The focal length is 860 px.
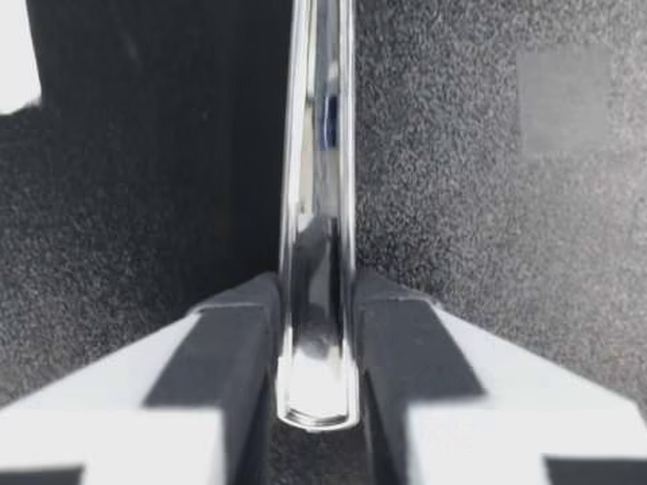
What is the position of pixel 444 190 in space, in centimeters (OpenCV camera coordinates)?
(2.4, -1.0, 17.4)

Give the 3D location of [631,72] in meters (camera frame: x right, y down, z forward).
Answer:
(0.061, -0.034, 0.170)

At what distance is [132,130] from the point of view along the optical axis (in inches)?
6.63

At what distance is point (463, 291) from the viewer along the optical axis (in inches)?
6.97

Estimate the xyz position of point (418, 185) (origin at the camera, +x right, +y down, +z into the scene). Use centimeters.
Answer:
(1.9, -1.2, 17.3)

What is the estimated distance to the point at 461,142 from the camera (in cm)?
17.2

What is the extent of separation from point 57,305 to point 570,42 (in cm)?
11.5

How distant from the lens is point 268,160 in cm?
17.0

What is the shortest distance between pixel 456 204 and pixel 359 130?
0.025m

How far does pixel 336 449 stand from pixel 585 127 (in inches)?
3.28

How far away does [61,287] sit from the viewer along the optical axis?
17.3 cm

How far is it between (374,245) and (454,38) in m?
0.044

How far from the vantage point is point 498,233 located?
17.5 centimetres

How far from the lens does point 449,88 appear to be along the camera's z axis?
17.0cm

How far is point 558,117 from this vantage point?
17.2cm

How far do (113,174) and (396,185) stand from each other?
0.056 metres

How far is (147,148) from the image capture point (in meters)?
0.169

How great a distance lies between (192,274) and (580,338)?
0.082 m
